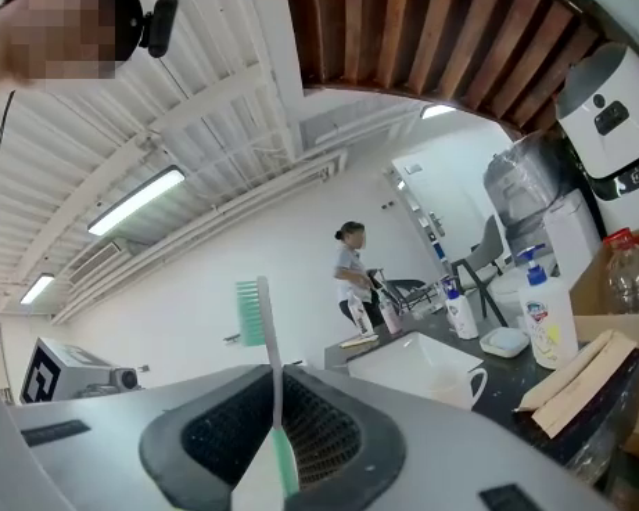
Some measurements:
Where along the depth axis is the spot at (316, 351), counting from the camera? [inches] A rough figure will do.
Close to 99 inches.
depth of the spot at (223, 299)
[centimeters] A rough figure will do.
Estimated at 261 centimeters.
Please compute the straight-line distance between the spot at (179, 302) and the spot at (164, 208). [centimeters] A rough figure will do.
It's about 138 centimeters.
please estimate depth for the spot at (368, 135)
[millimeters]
The camera is 2564 millimeters from the spot at (368, 135).
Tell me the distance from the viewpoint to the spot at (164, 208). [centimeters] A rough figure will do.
It's roughly 219 centimeters from the lens.
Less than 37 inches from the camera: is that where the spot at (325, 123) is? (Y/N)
N
